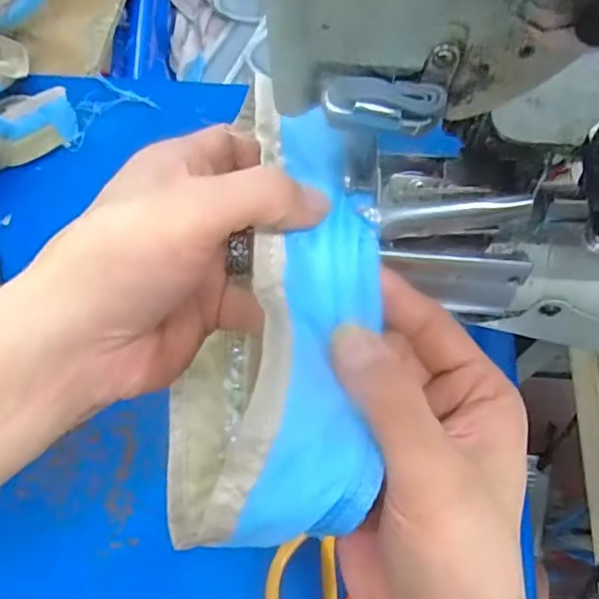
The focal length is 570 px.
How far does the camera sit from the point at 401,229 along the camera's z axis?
0.743 ft

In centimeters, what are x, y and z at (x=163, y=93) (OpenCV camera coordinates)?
(-15.4, -23.5, 64.6)

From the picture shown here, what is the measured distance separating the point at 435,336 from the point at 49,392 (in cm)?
14.6

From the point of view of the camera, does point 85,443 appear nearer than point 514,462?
No

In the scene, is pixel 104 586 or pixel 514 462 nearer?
pixel 514 462

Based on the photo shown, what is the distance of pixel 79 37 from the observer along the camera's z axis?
71.5cm

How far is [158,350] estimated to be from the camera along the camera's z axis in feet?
0.70

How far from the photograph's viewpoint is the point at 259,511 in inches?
7.74

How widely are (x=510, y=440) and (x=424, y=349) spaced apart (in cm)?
4.7

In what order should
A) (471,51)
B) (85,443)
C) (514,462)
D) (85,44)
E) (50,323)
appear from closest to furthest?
1. (471,51)
2. (50,323)
3. (514,462)
4. (85,443)
5. (85,44)

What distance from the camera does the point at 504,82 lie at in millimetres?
156

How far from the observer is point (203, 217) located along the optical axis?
0.608 ft

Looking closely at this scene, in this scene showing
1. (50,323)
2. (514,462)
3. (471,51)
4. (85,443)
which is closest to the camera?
(471,51)

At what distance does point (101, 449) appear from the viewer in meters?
0.45

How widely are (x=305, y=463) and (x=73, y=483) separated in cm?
32.9

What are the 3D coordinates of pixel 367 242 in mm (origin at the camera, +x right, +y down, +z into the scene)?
(27, -23, 228)

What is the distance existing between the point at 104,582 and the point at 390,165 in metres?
0.36

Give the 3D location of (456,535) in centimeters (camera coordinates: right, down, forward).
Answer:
(5.1, 7.7, 18.5)

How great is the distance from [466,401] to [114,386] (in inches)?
5.20

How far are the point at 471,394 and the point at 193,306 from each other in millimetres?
118

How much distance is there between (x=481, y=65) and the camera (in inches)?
5.99

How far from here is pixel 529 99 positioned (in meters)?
0.20

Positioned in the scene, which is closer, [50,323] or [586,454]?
[50,323]
